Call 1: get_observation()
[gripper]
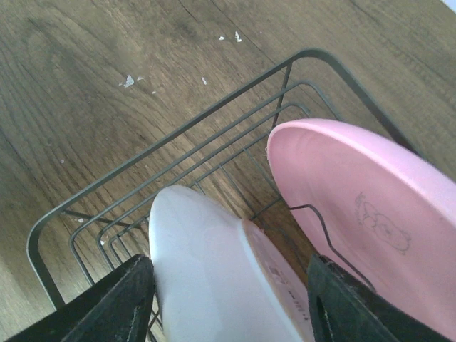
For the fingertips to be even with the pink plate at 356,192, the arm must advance 10 cm.
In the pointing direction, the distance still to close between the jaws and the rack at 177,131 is 11 cm.
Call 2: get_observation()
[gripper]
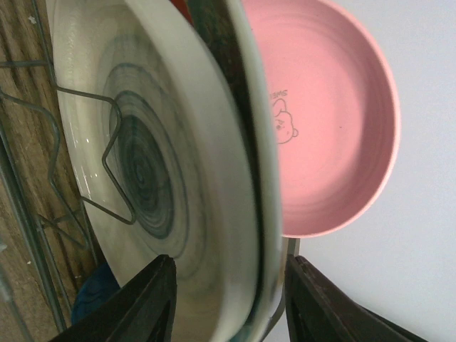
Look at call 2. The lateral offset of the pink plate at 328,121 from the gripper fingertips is 8 cm to the right.
